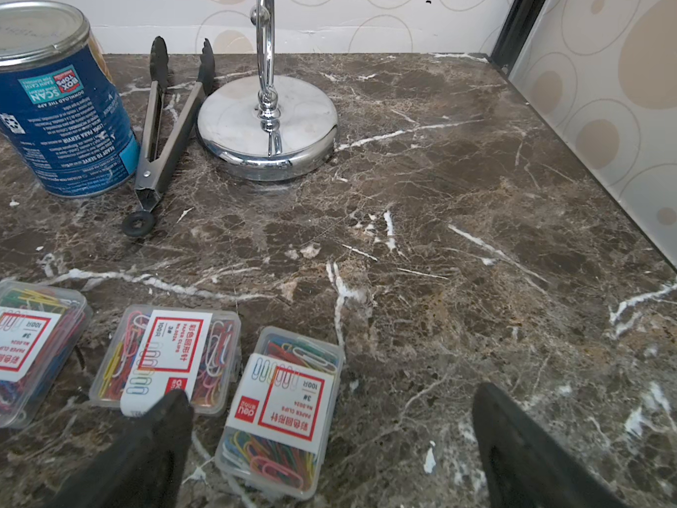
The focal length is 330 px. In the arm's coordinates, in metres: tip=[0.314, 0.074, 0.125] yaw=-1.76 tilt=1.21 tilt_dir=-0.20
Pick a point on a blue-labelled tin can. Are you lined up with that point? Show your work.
Blue-labelled tin can: pixel (21, 50)
Going straight down, the gripper lands at: (323, 462)
Error right in the picture ≈ -0.195 m
Error up in the picture ≈ 0.179 m
Picture right, in the arm's axes = (cos(yaw), sin(yaw)) = (cos(-1.76), sin(-1.76)) = (-0.188, -0.982)
Picture up, in the arm's axes = (-sin(yaw), cos(yaw)) = (0.982, -0.188)
Move = error right × picture right + error up × picture up = -0.195 × (-0.188, -0.982) + 0.179 × (0.982, -0.188) = (0.212, 0.158) m
New position = tip + move = (0.314, 0.074) + (0.212, 0.158) = (0.526, 0.232) m
Distance to move = √(0.212² + 0.158²) = 0.264 m
Lined up (within 0.02 m)? 0.264 ≥ 0.02, so no
